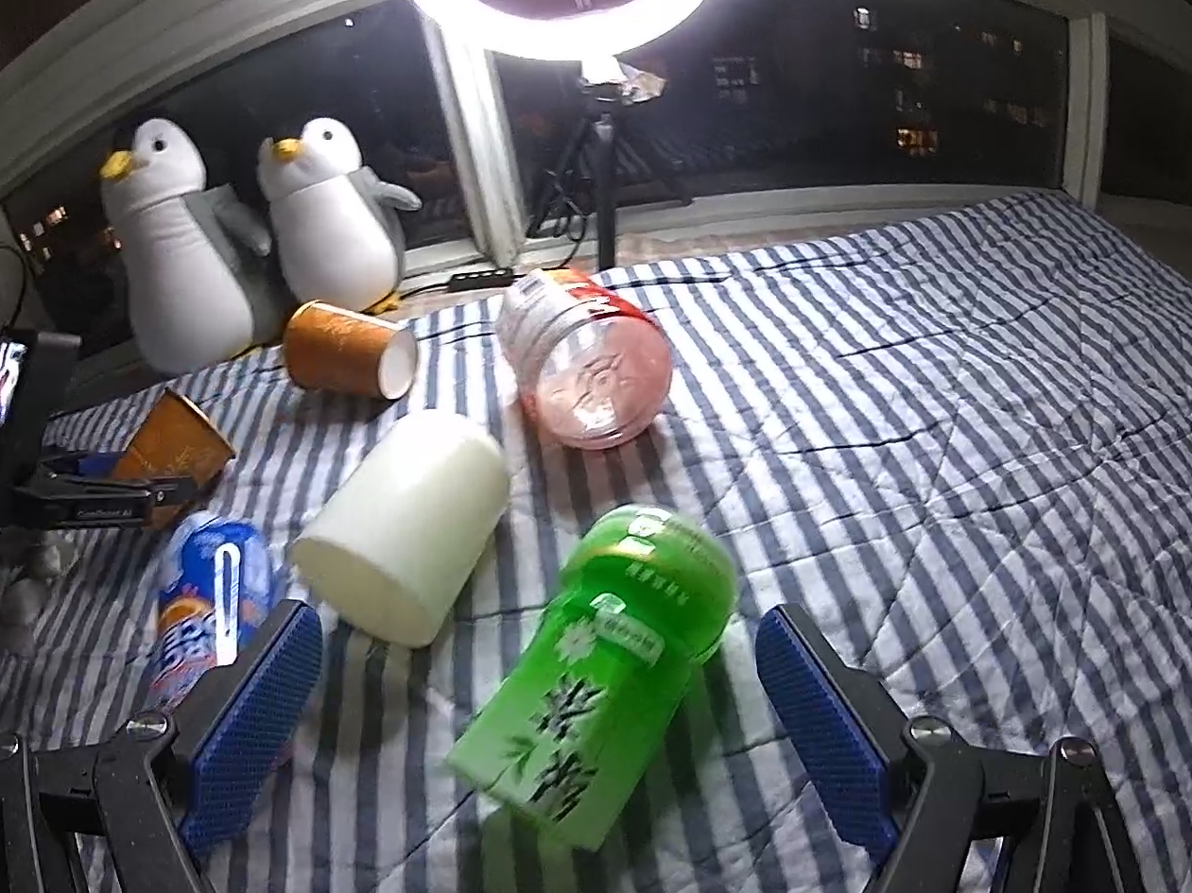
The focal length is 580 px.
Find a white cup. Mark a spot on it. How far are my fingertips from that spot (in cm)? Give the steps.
Where the fingertips would meet: at (542, 604), depth ~ 12.9 cm
White cup: at (406, 523), depth ~ 23.7 cm
Ahead = object depth - fingertip depth = 23.7 - 12.9 = 10.8 cm
Right of the fingertips ~ -5.5 cm
Down from the fingertips ~ -0.3 cm
Total distance = sqrt(ahead**2 + right**2 + down**2) = sqrt(10.8**2 + (-5.5)**2 + (-0.3)**2) = 12.1 cm
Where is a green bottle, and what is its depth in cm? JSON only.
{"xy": [600, 678], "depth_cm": 17.3}
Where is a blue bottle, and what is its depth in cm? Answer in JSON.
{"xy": [213, 593], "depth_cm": 23.1}
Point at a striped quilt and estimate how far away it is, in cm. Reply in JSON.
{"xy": [959, 452], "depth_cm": 27.6}
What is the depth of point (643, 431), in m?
0.345
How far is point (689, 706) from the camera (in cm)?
21.3
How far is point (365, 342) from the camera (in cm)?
39.6
